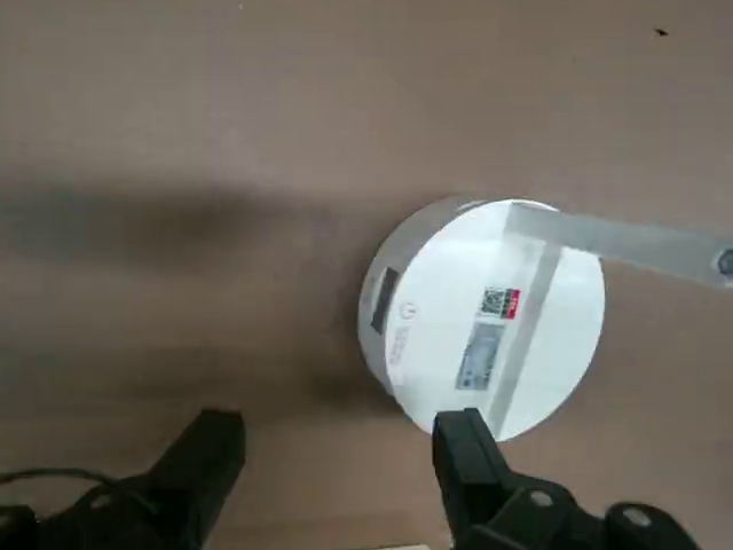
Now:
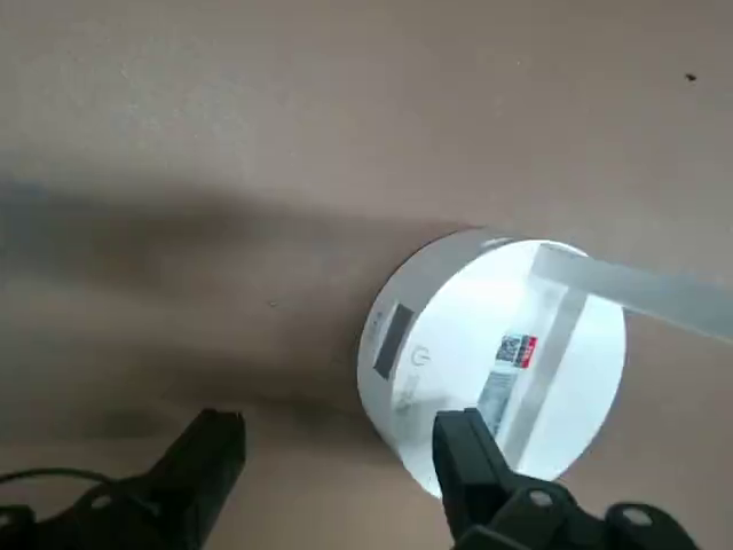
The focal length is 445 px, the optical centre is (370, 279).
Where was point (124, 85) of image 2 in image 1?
[128, 89]
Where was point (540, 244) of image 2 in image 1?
[512, 203]
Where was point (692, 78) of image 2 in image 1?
[662, 33]
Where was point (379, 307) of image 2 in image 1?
[373, 271]
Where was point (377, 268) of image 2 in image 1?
[368, 237]
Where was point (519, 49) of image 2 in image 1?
[487, 22]
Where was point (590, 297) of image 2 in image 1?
[565, 249]
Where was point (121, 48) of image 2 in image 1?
[123, 56]
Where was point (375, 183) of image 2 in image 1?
[359, 159]
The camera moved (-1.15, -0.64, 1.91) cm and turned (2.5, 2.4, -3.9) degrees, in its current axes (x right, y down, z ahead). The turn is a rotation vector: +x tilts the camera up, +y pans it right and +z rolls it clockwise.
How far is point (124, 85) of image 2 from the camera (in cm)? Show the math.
Match in image 1: (128, 89)
Lens distortion: small
Corrected for the turn = (128, 89) rotated by (-2.5, -2.4, 3.9) degrees = (121, 91)
Disparity in y = 91 − 85 = 6 px, too small to triangulate
Depth ≈ 14.2 cm
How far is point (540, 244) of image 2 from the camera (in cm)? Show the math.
Match in image 1: (512, 203)
Lens distortion: small
Corrected for the turn = (512, 203) rotated by (-2.5, -2.4, 3.9) degrees = (495, 233)
Disparity in x = 495 − 540 = -45 px
Pixels from centre = 495 − 370 = 125 px
Depth = (focal length × move right − pixels from centre × move ahead) / disparity = (445 × (-1.15) − 125 × 1.91) / (-45) = (-511.75 − 238.75) / (-45) = -750.5 / (-45) = 16.7 cm
